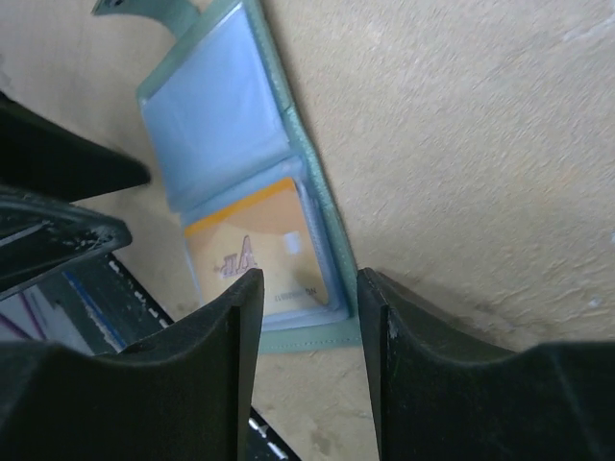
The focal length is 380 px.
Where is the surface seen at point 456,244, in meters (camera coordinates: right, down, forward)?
(0.048, 0.003, 0.126)

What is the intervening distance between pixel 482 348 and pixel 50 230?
7.03 inches

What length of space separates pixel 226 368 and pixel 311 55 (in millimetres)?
118

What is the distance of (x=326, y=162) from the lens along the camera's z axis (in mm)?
152

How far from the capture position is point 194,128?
0.182m

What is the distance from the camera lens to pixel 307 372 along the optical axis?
184 mm

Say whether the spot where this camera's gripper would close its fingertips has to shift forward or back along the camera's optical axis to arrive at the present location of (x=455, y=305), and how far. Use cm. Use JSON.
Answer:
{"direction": "back", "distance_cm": 1.8}

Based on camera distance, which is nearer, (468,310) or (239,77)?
(468,310)

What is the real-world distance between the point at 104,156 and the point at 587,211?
233mm

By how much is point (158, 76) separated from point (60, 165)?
8.2cm

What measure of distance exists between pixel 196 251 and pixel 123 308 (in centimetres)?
13.7

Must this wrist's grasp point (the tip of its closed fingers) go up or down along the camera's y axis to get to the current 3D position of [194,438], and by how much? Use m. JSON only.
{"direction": "down", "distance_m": 0.022}

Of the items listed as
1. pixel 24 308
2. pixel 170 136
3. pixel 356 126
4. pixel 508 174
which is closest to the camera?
pixel 508 174

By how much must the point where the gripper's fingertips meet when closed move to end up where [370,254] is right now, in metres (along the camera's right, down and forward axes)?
(0.023, -0.009, -0.002)

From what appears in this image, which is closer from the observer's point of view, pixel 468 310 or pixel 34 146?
pixel 468 310

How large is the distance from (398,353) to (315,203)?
0.275 ft

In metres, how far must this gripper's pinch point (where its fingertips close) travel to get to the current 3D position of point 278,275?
0.020

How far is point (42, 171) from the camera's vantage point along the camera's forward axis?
0.215 m

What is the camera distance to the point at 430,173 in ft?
0.415

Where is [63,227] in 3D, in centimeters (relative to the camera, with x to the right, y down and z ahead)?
(-11.2, -0.4, 16.7)

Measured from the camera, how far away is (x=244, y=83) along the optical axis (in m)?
0.158

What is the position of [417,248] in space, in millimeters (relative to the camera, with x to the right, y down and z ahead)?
(37, 5, 135)

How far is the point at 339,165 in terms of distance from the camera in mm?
148

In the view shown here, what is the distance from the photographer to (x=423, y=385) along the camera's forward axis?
0.061 meters

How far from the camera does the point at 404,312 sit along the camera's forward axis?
0.097 m

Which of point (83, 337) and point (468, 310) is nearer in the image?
point (468, 310)

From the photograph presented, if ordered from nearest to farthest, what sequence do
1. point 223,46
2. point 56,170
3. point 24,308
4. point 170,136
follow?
1. point 223,46
2. point 170,136
3. point 56,170
4. point 24,308
